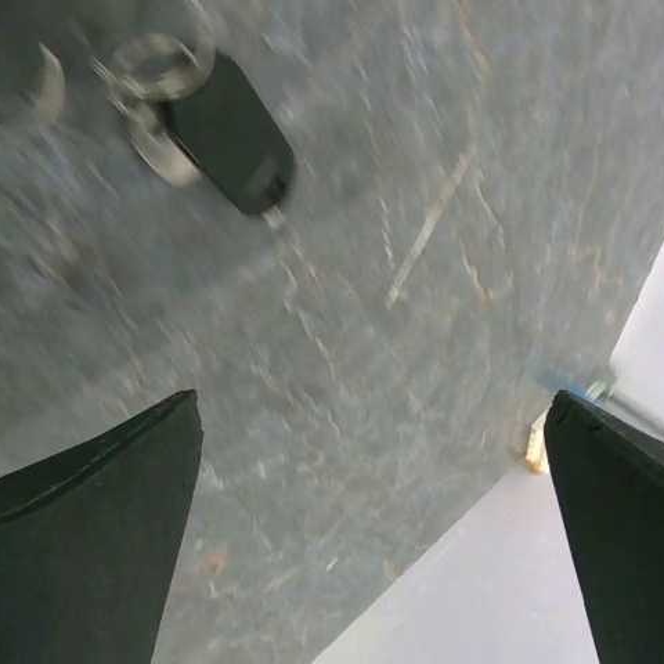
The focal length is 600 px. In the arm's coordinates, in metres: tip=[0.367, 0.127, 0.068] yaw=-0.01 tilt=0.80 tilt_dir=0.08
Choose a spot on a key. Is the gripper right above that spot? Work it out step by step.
Key: at (220, 125)
Going straight down, the gripper lands at: (239, 293)
Gap right in the image ~ 0.003 m
Gap up in the image ~ 0.053 m
Image right, in the arm's axes = (cos(yaw), sin(yaw)) = (cos(-0.01), sin(-0.01)) = (1.000, -0.010)
Image up, in the arm's axes = (-sin(yaw), cos(yaw)) = (0.010, 1.000)
Move = gap right * image right + gap up * image up = 0.003 * (1.000, -0.010) + 0.053 * (0.010, 1.000) = (0.004, 0.053) m
Goal = tip + move = (0.367, 0.127) + (0.004, 0.053) = (0.371, 0.180) m
Length of the move = sqrt(0.004**2 + 0.053**2) = 0.053 m
Lined up (within 0.02 m)? 0.053 >= 0.02, so no
